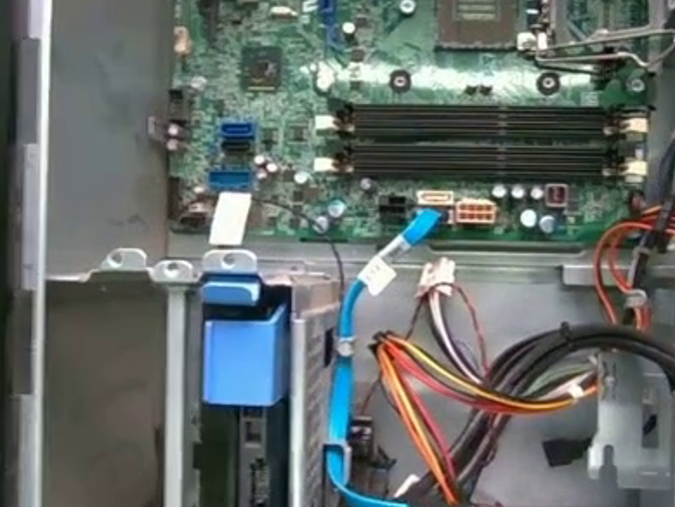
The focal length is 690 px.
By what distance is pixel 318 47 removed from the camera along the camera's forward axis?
357mm

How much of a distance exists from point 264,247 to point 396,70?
0.372ft

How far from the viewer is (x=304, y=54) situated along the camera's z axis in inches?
14.08

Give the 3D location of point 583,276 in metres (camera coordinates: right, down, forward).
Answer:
(0.125, 0.012, 0.338)

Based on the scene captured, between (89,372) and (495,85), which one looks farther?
(495,85)

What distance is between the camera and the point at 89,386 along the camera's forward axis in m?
0.293

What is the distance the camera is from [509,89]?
343mm

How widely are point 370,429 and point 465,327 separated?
7.2 cm

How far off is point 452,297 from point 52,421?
0.630 ft

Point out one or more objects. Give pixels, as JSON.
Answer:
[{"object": "blue cable", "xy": [346, 415]}]

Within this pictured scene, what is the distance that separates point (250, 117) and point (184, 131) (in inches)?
1.36

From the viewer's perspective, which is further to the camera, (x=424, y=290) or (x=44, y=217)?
(x=424, y=290)

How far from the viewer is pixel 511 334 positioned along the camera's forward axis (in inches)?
13.79

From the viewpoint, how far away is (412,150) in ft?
1.121

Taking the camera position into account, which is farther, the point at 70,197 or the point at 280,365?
the point at 70,197

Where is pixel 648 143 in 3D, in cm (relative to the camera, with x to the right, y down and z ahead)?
(15.5, -5.5, 33.1)

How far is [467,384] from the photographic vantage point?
280mm

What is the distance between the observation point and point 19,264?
215 millimetres
